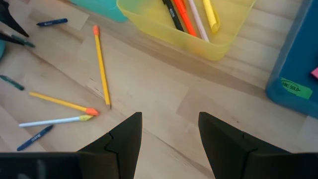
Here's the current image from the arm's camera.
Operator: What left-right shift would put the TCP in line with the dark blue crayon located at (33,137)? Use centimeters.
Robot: 25.0 centimeters left.
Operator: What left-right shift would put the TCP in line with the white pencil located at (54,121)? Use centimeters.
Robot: 20.7 centimeters left.
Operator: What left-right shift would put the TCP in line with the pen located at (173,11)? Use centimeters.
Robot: 1.7 centimeters right.
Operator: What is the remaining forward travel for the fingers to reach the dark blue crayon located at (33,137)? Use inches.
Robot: 6.3 inches.
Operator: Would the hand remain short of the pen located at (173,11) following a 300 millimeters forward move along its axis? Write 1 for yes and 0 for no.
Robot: 0
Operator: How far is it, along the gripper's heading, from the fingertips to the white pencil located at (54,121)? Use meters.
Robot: 0.169 meters.
